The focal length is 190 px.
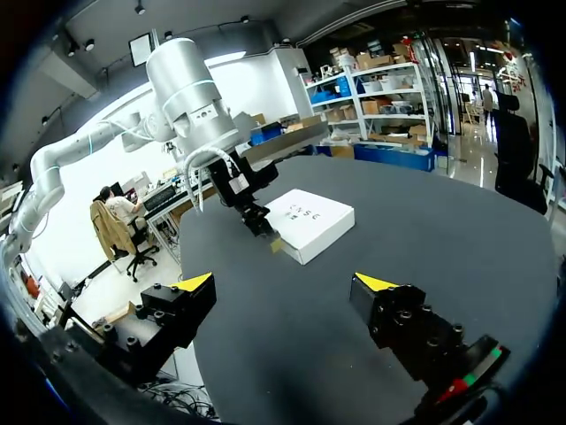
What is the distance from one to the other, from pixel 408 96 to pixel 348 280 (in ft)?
9.70

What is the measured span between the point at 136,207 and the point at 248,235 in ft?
7.65

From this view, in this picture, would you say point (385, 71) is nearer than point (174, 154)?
Yes

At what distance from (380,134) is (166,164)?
12.517 feet

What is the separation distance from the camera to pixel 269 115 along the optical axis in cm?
343.7

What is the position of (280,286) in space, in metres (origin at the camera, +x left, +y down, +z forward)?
(0.007, 0.116, 0.281)

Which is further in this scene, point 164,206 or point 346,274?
point 164,206

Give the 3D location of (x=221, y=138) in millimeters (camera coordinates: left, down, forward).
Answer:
(91, -107, 242)

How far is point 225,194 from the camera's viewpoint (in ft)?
0.95

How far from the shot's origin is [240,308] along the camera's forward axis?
0.26m

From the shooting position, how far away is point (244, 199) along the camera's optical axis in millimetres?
303

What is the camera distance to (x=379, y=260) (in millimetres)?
258

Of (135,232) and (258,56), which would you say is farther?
(258,56)

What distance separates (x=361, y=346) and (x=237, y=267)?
26.7cm

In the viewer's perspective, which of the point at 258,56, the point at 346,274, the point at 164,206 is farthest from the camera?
the point at 258,56

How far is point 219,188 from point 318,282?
0.21 metres

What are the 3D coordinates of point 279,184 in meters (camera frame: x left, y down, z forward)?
(0.019, -0.104, 0.681)

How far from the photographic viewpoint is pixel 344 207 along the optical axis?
351 mm

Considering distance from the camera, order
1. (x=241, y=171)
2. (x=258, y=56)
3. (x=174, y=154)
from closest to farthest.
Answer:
(x=241, y=171) → (x=174, y=154) → (x=258, y=56)

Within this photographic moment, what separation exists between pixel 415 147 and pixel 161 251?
3.84 meters

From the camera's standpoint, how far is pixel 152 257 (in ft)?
7.15

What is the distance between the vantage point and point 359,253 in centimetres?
28.6

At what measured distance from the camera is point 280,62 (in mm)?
2921
